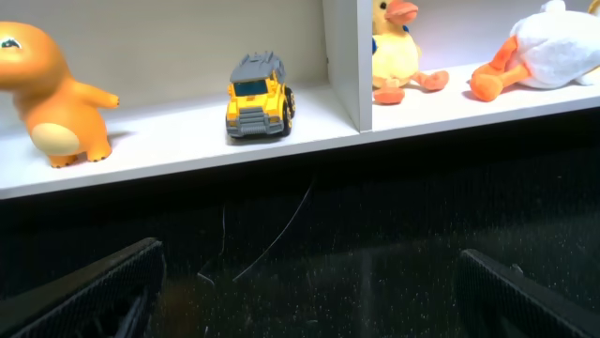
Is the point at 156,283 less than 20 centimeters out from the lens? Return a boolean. True
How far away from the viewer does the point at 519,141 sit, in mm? Estimated at 416 millimeters.
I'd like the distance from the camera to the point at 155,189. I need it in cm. The depth is 43.7 centimeters.
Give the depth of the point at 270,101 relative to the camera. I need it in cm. 28.6 centimeters.
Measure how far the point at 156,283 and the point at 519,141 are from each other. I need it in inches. 19.1 inches or so.
